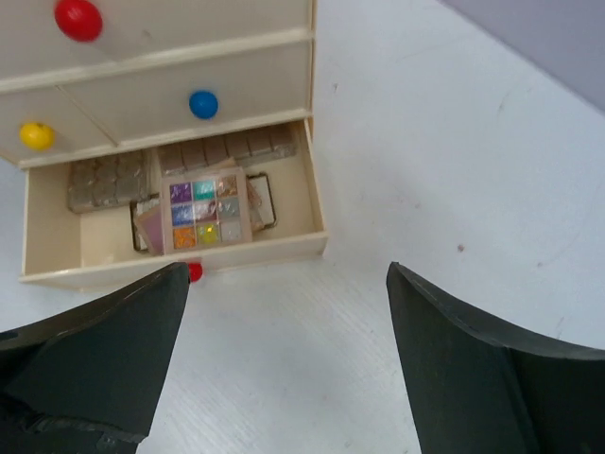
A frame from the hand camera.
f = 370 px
> Using the usual image convention with the origin at the top-left corner, which has a smaller row index: the red knob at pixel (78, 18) or the square glitter palette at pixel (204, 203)?
The red knob.
> If a cloth is pulled across the picture starting from the right edge, which gets covered first: the red knob or the square glitter palette?
The square glitter palette.
> To make the red knob's bounding box enclose the square glitter palette as well, do you extend it on the right or left side?
Right.
> Suppose the lens is sharp at the distance of the red knob. Is the square glitter palette blurry from being in front of the focus or behind the focus?
Behind the focus.
> Tearing strips off a print of this image starting at its top, which of the red knob or the square glitter palette is torn away first?
The red knob.
> With a depth crop keeping only points farther than some threshold, which of the square glitter palette or the red knob could be kept while the other is removed?
The square glitter palette.
